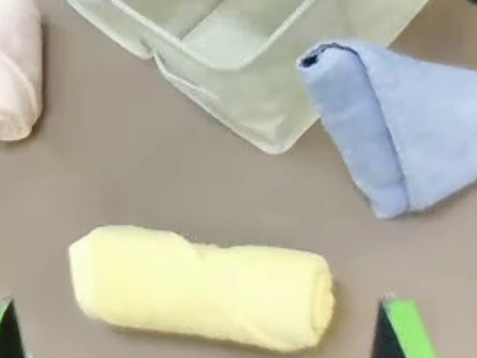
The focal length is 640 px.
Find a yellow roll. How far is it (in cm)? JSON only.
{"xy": [144, 279], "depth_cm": 54.0}
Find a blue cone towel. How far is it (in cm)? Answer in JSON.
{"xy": [417, 128], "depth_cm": 48.3}
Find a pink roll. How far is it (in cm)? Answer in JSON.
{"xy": [7, 66], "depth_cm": 76.3}
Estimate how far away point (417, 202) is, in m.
0.52
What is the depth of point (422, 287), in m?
0.52
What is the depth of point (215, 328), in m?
0.52
